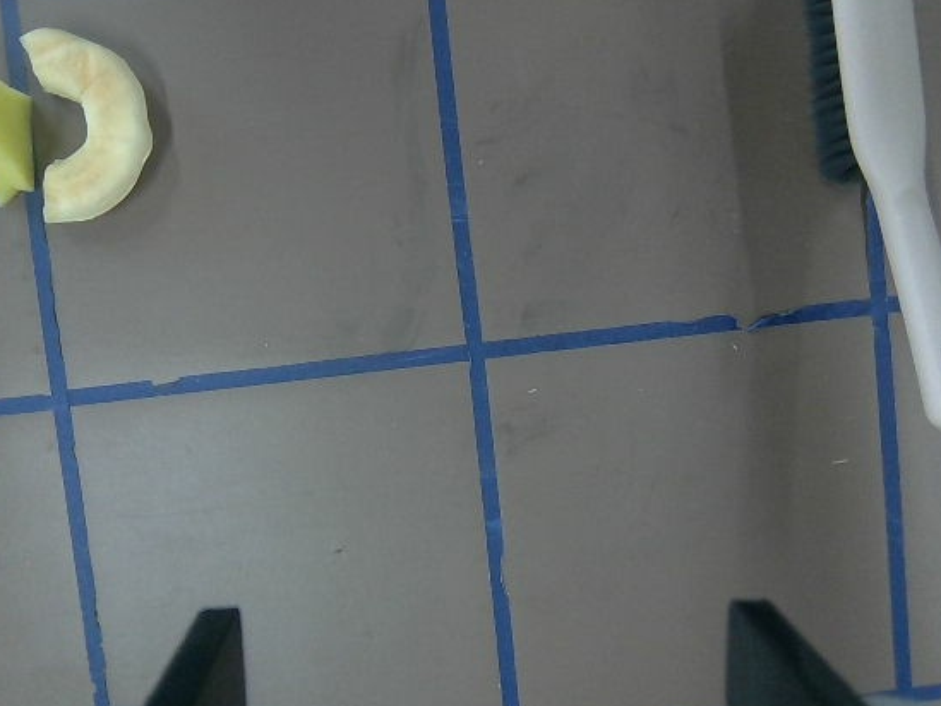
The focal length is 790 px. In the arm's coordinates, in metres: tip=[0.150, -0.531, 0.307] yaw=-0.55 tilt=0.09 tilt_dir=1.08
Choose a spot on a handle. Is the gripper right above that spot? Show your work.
Handle: pixel (926, 292)
Spot straight below the gripper: (447, 430)
Gap right in the image: about 0.236 m
Gap up in the image: about 0.076 m
Image right, in the arm's axes = (cos(yaw), sin(yaw)) = (cos(-0.55), sin(-0.55)) = (0.853, -0.523)
Image up, in the arm's axes = (-sin(yaw), cos(yaw)) = (0.523, 0.853)
Move = gap right * image right + gap up * image up = 0.236 * (0.853, -0.523) + 0.076 * (0.523, 0.853) = (0.241, -0.059) m
Target = tip + move = (0.150, -0.531) + (0.241, -0.059) = (0.391, -0.590) m
Length of the move = sqrt(0.241^2 + (-0.059)^2) = 0.248 m
Lined up (within 0.02 m)? 0.248 >= 0.02, so no
